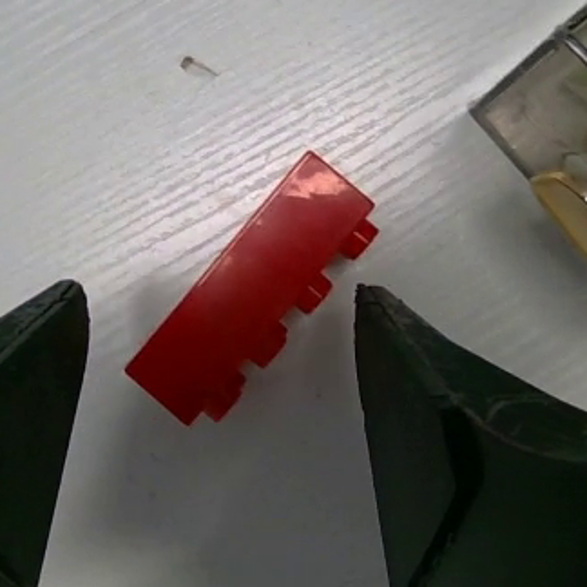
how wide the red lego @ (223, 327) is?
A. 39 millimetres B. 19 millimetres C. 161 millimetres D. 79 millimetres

B. 19 millimetres

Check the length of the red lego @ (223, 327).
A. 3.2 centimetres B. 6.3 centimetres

B. 6.3 centimetres

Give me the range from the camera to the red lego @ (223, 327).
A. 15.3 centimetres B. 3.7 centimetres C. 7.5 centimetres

A. 15.3 centimetres

